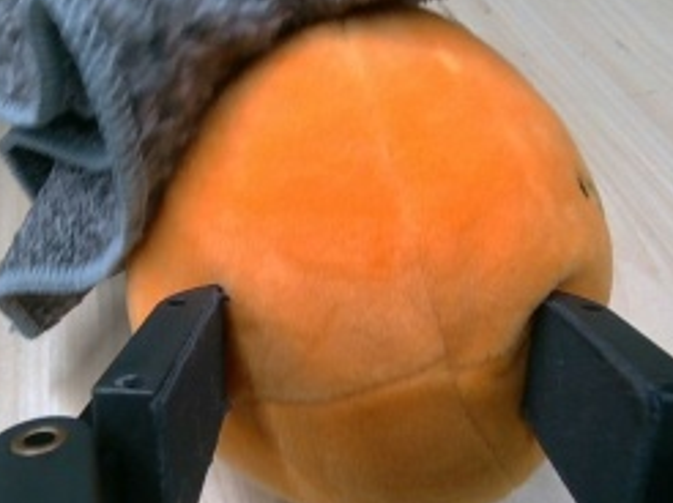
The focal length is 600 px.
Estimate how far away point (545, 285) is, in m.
0.093
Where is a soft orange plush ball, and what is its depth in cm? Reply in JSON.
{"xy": [378, 206], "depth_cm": 8.8}
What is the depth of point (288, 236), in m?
0.090
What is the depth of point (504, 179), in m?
0.091
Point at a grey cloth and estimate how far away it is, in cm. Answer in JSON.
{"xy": [88, 45], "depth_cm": 10.6}
